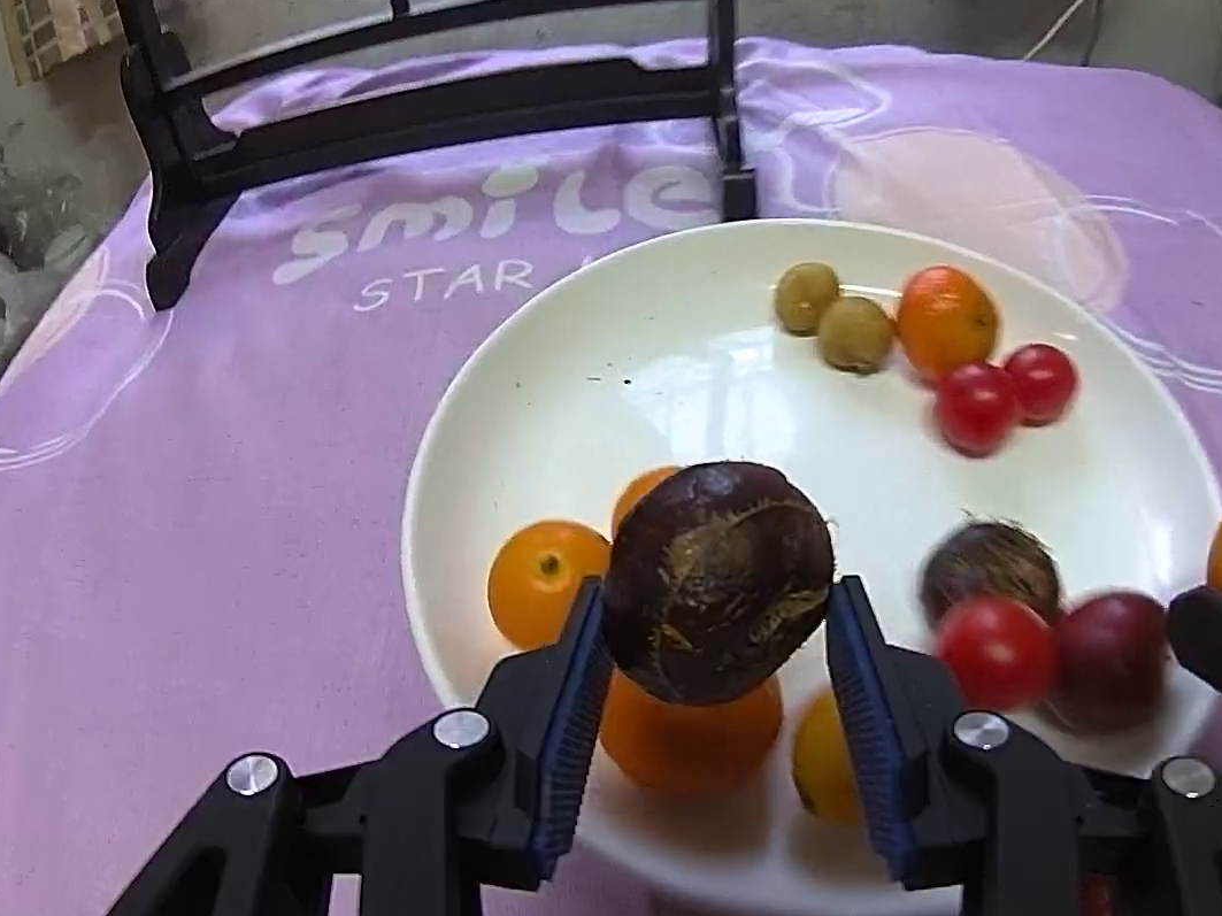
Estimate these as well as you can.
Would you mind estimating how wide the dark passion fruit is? The dark passion fruit measures 1.6 inches across.
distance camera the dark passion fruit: From the look of it, the dark passion fruit is 3.8 inches from the camera.
